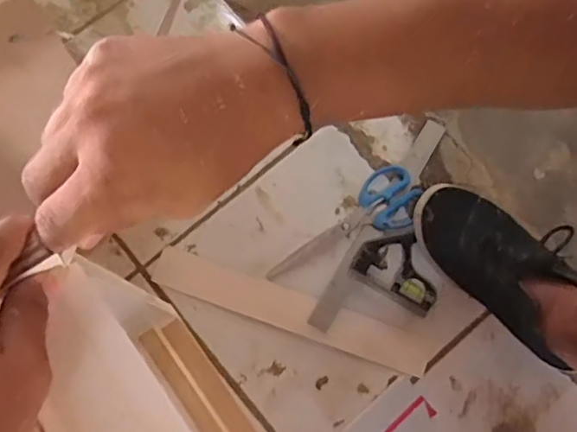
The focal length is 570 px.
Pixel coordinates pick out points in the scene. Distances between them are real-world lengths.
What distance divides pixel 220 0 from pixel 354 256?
15.31 inches

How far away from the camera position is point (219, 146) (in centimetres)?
24.9

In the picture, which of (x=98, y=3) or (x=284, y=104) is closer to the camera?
(x=284, y=104)

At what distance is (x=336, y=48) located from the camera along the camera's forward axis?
0.249 meters

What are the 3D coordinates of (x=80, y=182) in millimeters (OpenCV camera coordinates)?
(-85, -14, 234)

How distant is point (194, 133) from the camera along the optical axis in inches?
9.49

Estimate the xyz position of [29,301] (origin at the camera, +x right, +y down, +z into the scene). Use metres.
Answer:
(-0.116, 0.039, 0.256)

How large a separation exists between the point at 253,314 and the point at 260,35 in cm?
45.3

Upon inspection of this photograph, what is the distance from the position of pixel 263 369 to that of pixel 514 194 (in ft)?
1.213

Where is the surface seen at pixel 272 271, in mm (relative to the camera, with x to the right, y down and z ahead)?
(-19, 66, 676)

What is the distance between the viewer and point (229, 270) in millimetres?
672

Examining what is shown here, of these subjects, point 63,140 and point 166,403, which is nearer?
point 63,140

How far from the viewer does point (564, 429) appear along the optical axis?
64.5 cm

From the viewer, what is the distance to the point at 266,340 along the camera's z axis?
2.145 ft

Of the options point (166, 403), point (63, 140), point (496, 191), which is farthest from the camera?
point (496, 191)

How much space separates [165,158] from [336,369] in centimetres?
46.8

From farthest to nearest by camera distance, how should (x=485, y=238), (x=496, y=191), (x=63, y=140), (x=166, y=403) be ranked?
(x=496, y=191)
(x=485, y=238)
(x=166, y=403)
(x=63, y=140)

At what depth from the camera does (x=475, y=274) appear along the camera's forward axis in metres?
0.633

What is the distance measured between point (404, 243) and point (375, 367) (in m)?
0.147

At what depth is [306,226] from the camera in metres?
0.693

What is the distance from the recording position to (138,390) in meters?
0.273

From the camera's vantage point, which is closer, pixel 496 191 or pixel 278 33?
pixel 278 33

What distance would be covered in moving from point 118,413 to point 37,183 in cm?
11.3
